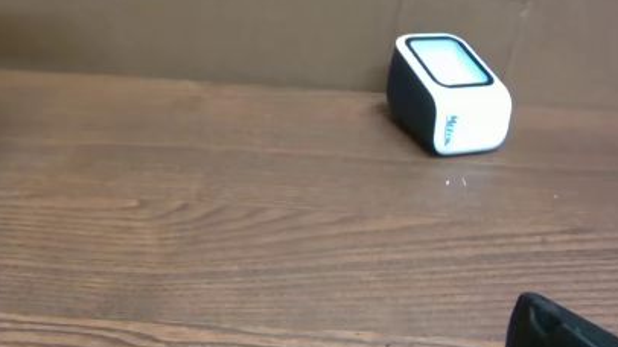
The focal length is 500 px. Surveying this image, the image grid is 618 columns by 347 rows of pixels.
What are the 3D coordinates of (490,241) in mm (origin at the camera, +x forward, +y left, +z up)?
(414, -140, -52)

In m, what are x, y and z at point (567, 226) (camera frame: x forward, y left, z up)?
(0.446, -0.212, -0.043)

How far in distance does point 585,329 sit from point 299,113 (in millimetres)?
494

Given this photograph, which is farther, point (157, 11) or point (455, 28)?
point (455, 28)

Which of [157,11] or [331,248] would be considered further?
[157,11]

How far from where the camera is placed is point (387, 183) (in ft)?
1.522

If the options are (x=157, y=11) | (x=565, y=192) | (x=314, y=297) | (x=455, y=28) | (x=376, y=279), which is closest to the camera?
(x=314, y=297)

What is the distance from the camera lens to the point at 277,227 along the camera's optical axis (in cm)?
39.0

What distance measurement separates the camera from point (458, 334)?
0.330 metres

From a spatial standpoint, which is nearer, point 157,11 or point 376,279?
point 376,279

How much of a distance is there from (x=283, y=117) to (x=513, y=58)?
0.301 m

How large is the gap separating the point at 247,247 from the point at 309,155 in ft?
0.487

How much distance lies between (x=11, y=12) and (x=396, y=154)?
0.485 metres

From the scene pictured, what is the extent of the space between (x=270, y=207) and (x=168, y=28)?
0.300m

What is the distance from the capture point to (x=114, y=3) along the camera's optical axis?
558 mm

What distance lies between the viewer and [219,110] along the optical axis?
54.9 centimetres

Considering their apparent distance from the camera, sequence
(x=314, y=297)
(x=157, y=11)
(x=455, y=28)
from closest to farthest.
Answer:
(x=314, y=297)
(x=157, y=11)
(x=455, y=28)

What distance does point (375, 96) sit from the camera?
2.054ft

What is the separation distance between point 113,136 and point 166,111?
0.076 metres

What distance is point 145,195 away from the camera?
400mm

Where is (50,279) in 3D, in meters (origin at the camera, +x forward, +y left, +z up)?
(0.312, 0.171, -0.071)

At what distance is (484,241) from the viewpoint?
413 mm

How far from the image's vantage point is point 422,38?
1.790ft
